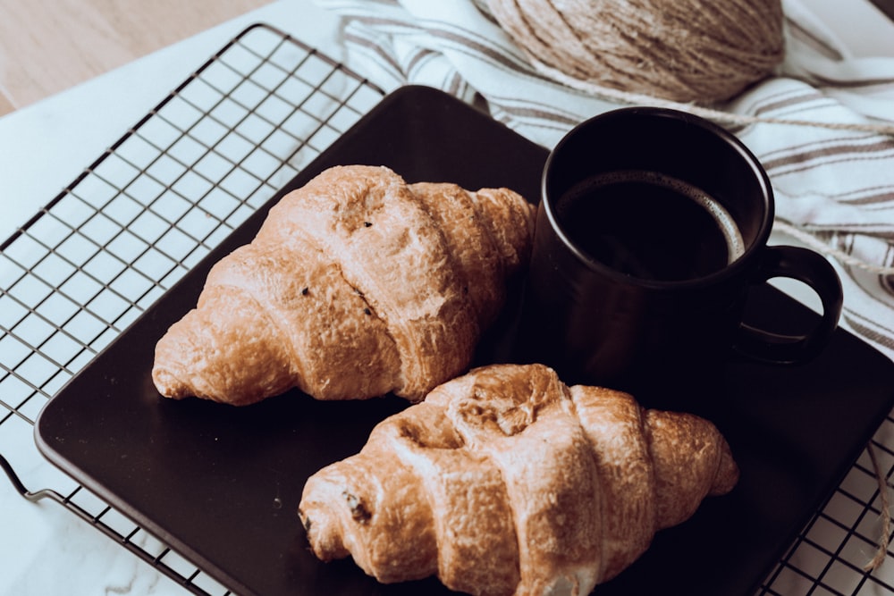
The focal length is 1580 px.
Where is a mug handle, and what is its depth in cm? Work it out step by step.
Position in the image: (822, 288)
Opposite edges: (775, 363), (813, 251)
Size in the image = sqrt((813 - 775)**2 + (363 - 251)**2) = 118 px
Actual size ~ 4.2 cm
Depth = focal length * actual size / size in the image = 1580 * 4.2 / 118 = 56.2 cm
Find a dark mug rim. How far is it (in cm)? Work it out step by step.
Position in the image: (687, 121)
Opposite edges: (543, 174), (772, 219)
Size in the image = sqrt((772 - 543)**2 + (219 - 174)**2) = 233 px
Actual size ~ 8.0 cm
Depth = focal length * actual size / size in the image = 1580 * 8.0 / 233 = 54.2 cm
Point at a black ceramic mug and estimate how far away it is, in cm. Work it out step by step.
Position in the image: (660, 255)
Opposite edges: (542, 190), (826, 340)
Size in the image = sqrt((826 - 542)**2 + (340 - 190)**2) = 321 px
Actual size ~ 11.5 cm
Depth = focal length * actual size / size in the image = 1580 * 11.5 / 321 = 56.6 cm
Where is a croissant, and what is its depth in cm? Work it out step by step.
Position in the image: (350, 291)
Opposite edges: (152, 372), (533, 222)
Size in the image = sqrt((533 - 152)**2 + (372 - 222)**2) = 409 px
Actual size ~ 14.9 cm
Depth = focal length * actual size / size in the image = 1580 * 14.9 / 409 = 57.6 cm
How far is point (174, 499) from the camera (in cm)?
57.4
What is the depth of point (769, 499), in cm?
59.4
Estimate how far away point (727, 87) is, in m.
0.749
